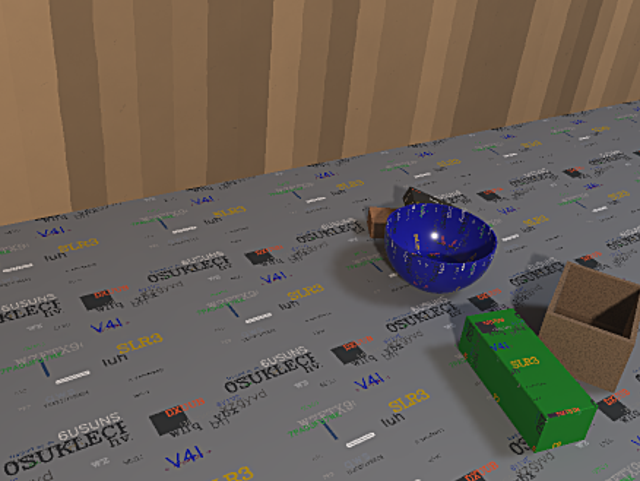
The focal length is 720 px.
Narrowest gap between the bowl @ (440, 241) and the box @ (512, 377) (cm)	6.4
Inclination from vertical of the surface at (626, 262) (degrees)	90
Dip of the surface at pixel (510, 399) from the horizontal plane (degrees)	90
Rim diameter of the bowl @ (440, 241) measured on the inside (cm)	13.0
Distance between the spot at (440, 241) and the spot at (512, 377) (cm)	27.4
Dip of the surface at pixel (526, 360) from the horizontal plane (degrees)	0
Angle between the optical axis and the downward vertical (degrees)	57
